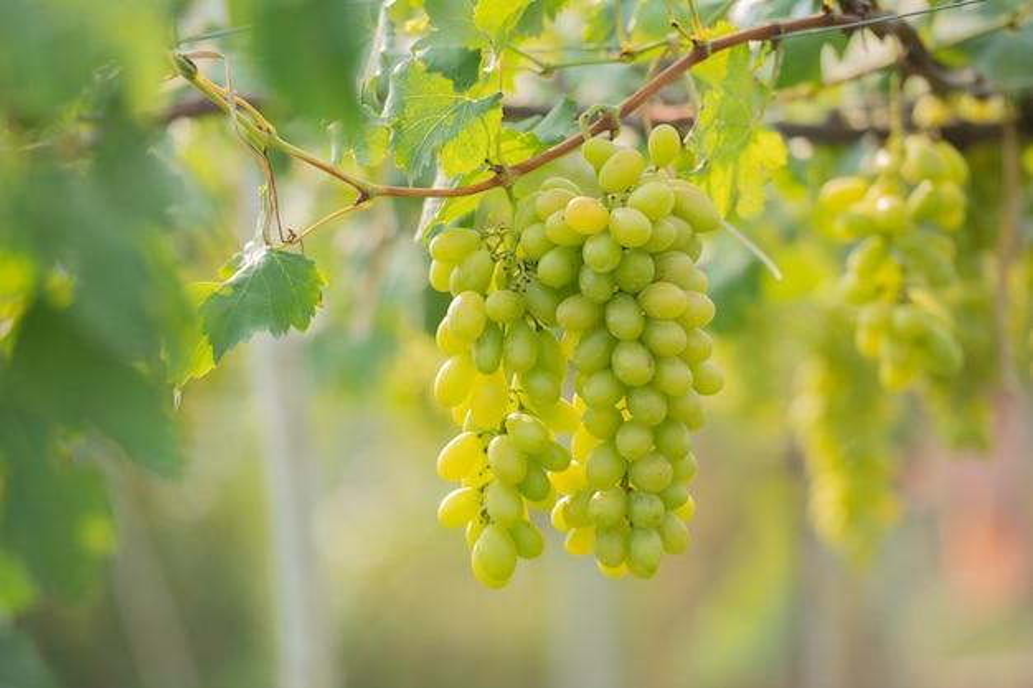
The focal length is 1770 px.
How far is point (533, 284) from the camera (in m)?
0.777
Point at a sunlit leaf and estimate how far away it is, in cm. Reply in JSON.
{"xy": [263, 299], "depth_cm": 80.3}
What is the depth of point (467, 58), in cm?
82.2
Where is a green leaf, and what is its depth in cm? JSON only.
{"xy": [735, 134], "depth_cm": 86.8}
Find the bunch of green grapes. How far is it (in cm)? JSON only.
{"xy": [613, 347], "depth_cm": 77.2}
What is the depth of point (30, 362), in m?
0.585
